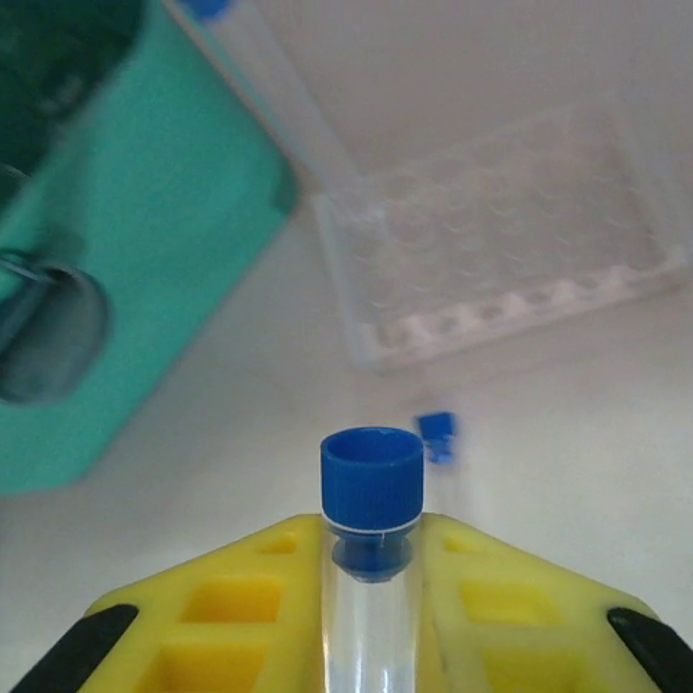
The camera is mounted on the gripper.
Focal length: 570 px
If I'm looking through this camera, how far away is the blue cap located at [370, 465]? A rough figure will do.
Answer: 8 cm
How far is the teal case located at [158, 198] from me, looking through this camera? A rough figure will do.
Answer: 20 cm
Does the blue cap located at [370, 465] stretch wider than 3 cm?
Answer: nope
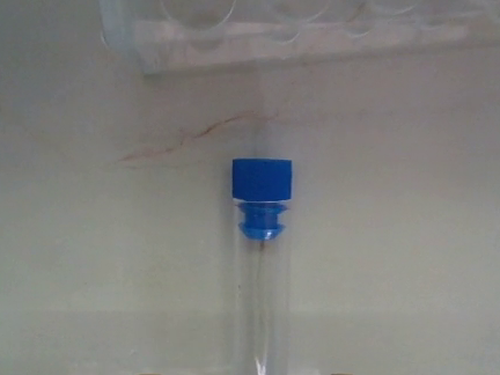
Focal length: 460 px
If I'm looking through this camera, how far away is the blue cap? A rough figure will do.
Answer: 11 cm
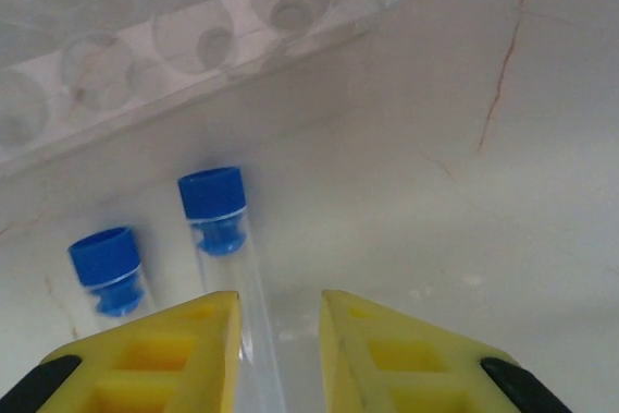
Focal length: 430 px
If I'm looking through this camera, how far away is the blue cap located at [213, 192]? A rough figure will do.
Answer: 10 cm
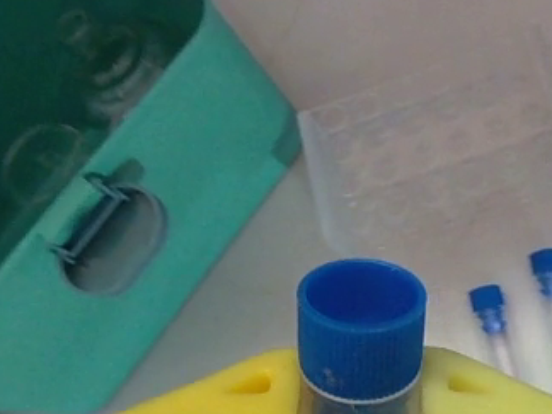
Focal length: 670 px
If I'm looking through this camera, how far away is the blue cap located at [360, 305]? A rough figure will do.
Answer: 8 cm
